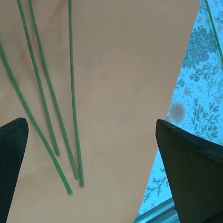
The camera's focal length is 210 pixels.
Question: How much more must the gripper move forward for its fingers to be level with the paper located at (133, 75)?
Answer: ~19.5 cm

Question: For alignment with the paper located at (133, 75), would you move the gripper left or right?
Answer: Right

